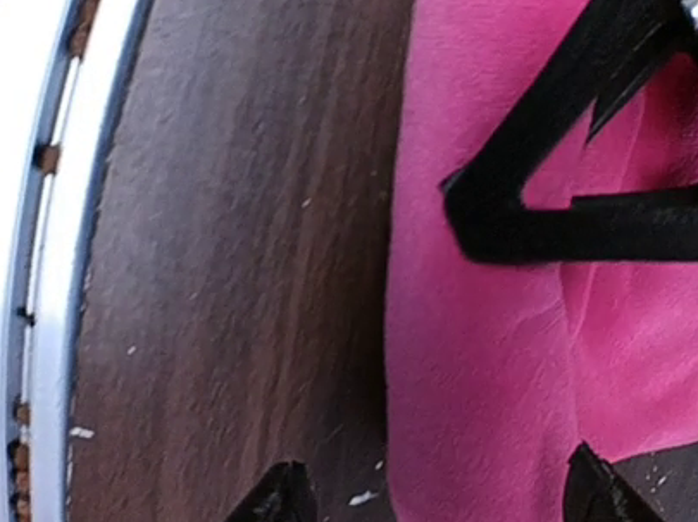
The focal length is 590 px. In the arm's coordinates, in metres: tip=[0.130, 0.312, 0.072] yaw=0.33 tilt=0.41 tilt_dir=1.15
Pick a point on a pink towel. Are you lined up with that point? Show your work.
Pink towel: at (514, 364)
Spot straight below the gripper: (399, 408)
Gap right in the picture ≈ 0.023 m
Gap up in the picture ≈ 0.011 m
Picture right, in the arm's axes = (cos(yaw), sin(yaw)) = (cos(0.33), sin(0.33)) = (0.946, 0.324)
Picture up, in the arm's axes = (-sin(yaw), cos(yaw)) = (-0.324, 0.946)
Move = gap right × picture right + gap up × picture up = 0.023 × (0.946, 0.324) + 0.011 × (-0.324, 0.946) = (0.018, 0.018) m
Target = tip + move = (0.130, 0.312) + (0.018, 0.018) = (0.148, 0.330) m
Distance to move = √(0.018² + 0.018²) = 0.025 m
Lined up (within 0.02 m)? 0.025 ≥ 0.02, so no
